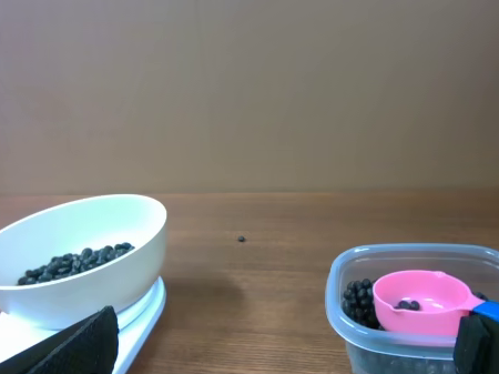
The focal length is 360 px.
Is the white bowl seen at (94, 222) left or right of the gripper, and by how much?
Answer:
Should be 8.8 in left.
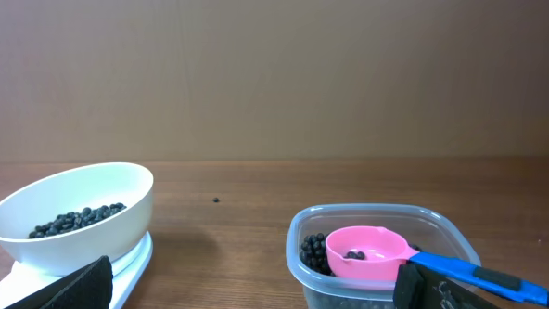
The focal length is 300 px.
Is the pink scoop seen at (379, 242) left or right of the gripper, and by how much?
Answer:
Should be 4.8 in right.
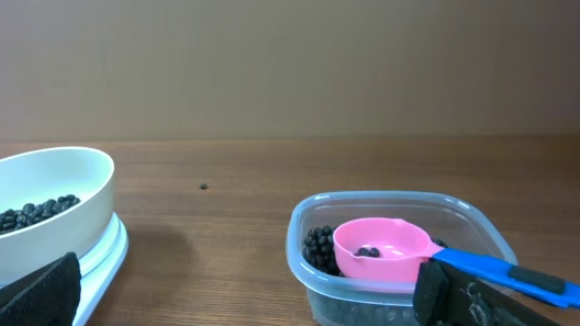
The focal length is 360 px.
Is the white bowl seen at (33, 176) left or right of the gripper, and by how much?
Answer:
Should be 9.9 in left.
